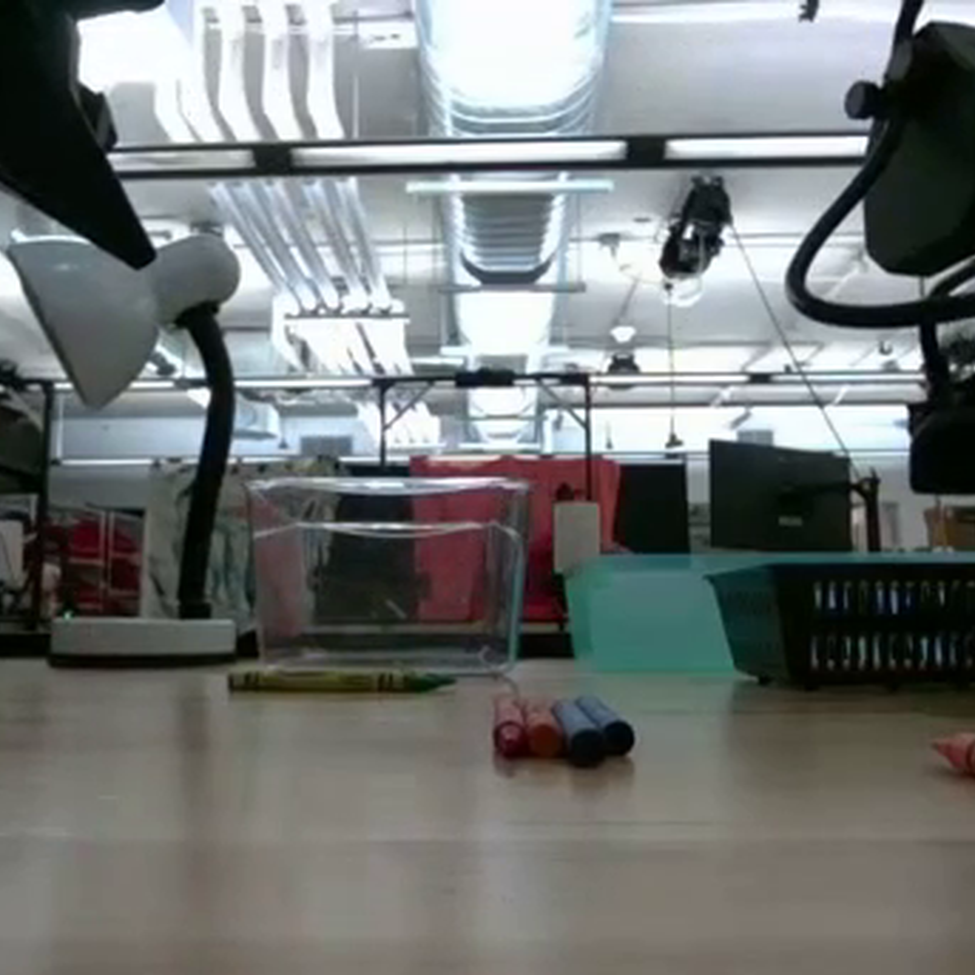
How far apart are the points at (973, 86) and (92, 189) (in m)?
0.302
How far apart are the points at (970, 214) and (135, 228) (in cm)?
29.3
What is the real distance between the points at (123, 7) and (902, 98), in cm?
31.2
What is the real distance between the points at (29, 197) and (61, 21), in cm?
8.1
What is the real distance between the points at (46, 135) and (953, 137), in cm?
31.1
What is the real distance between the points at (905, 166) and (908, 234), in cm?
2.3
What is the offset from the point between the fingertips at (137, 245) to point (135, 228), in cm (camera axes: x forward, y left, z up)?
-1.6, -0.4, 0.2
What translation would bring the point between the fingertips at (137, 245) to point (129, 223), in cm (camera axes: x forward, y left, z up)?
-1.7, -0.3, 0.4
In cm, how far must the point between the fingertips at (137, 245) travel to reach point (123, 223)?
1.8
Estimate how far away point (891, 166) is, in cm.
31.0
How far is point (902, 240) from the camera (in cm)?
30.5
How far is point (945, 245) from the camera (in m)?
0.299
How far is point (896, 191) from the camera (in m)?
0.307
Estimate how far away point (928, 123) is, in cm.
29.5
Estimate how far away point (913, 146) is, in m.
0.299
